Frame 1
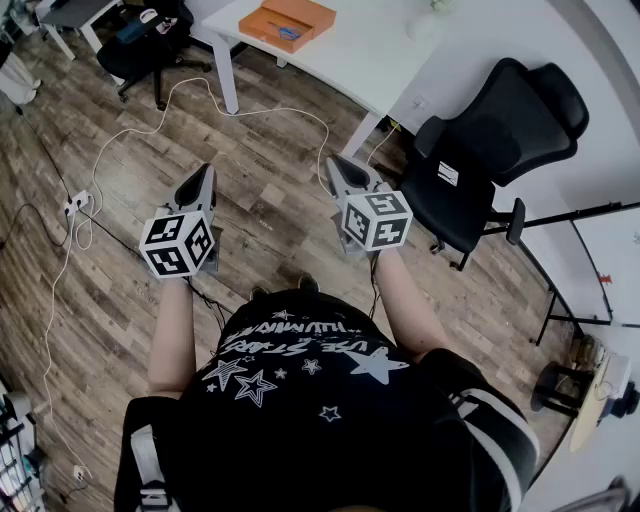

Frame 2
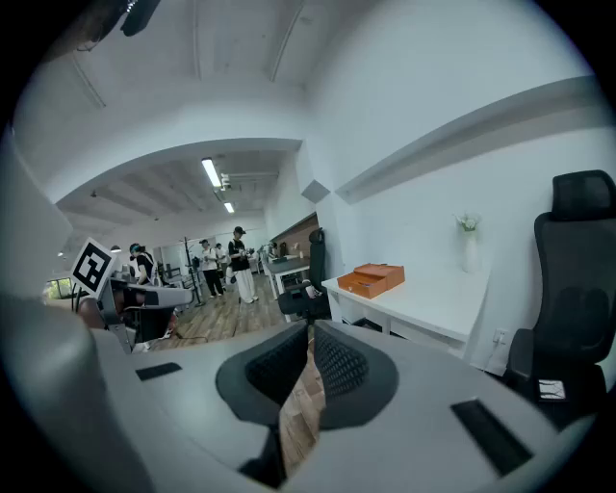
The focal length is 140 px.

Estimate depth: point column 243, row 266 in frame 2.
Around 348 cm.

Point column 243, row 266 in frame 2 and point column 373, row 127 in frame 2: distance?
Around 362 cm.

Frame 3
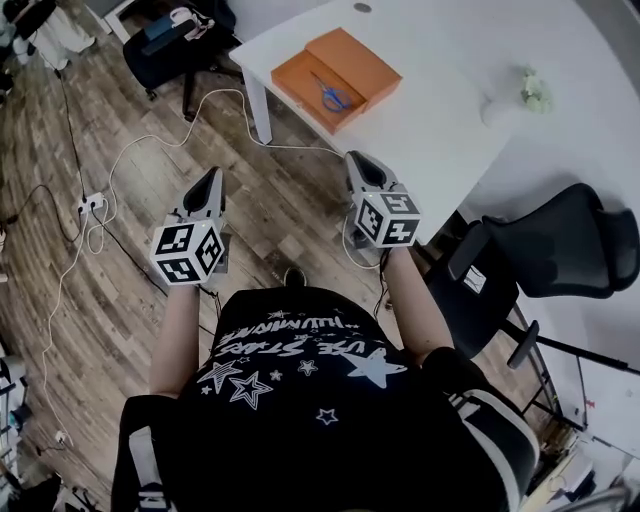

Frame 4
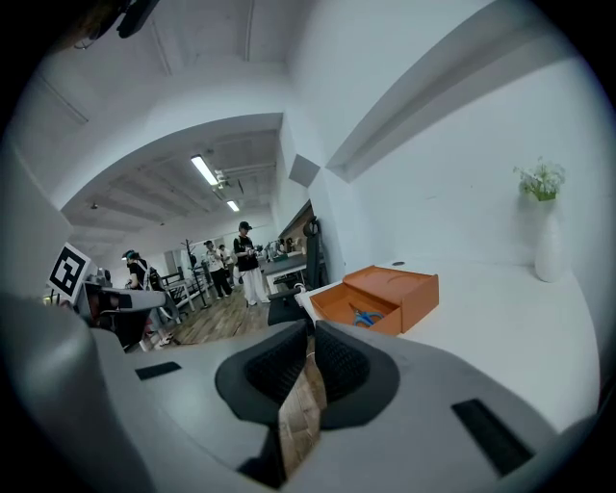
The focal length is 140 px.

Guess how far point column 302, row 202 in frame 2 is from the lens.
Around 248 cm.

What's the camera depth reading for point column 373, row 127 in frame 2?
Around 82 cm.

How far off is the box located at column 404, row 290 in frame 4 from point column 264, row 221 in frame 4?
Around 609 cm.

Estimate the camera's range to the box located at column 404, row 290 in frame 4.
Around 30 cm.

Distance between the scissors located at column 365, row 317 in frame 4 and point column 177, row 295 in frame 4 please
Around 534 cm.

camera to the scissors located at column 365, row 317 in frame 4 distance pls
Around 33 cm.

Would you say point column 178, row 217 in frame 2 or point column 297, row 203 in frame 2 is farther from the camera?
Point column 178, row 217 in frame 2.

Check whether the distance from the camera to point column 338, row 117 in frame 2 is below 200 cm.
Yes.

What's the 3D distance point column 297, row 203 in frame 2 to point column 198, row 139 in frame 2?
Around 189 cm.

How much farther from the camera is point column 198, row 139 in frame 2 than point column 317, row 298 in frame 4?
63 cm.

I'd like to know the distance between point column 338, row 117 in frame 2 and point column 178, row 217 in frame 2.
Around 706 cm.

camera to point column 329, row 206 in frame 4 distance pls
Around 109 cm.

